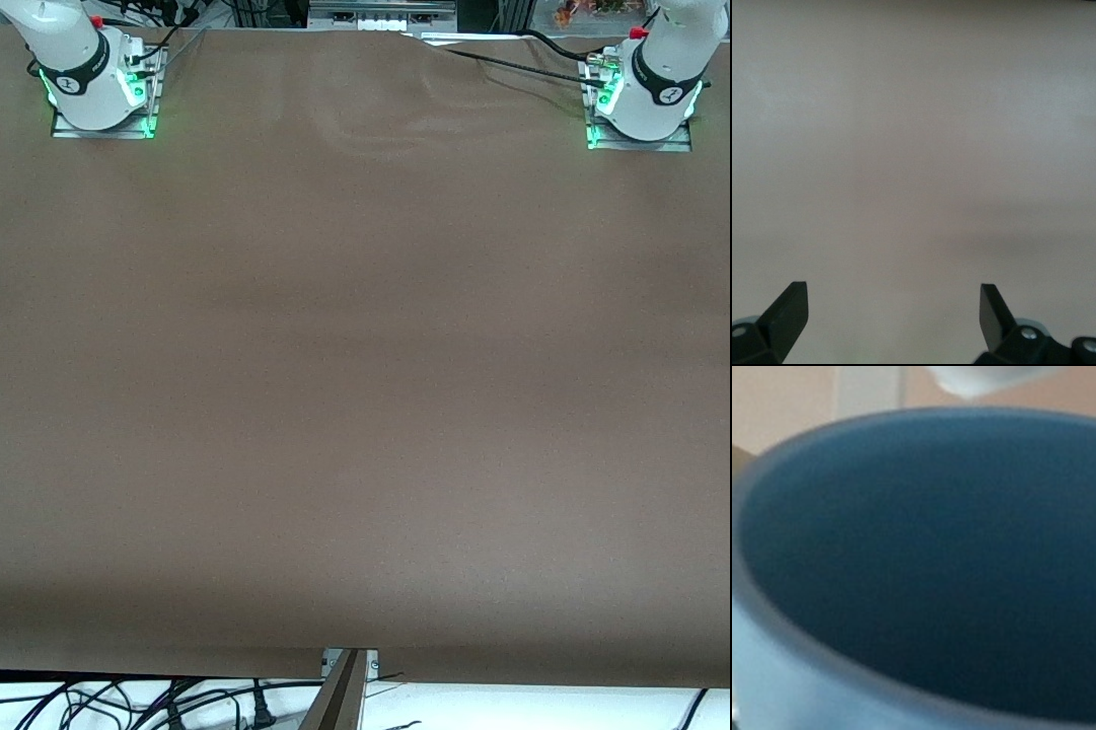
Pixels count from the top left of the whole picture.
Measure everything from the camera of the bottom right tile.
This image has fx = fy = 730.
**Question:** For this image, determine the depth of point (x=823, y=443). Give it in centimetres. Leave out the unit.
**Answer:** 10.2

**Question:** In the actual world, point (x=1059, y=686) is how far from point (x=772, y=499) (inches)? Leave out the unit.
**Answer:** 2.4

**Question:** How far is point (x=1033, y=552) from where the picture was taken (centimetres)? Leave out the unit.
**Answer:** 12.1

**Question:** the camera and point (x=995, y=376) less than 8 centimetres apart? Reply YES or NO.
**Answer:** NO

